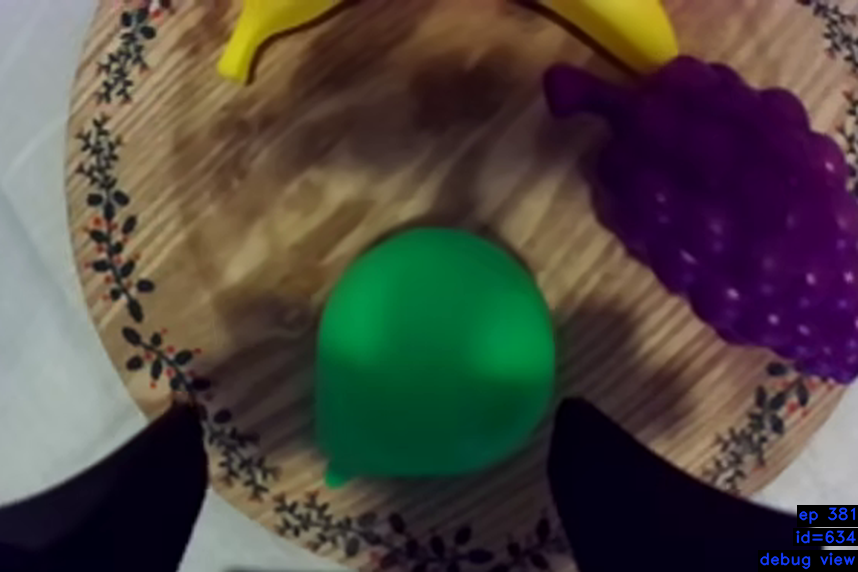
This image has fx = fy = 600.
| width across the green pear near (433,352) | 59 millimetres. |
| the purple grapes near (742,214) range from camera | 126 millimetres. |
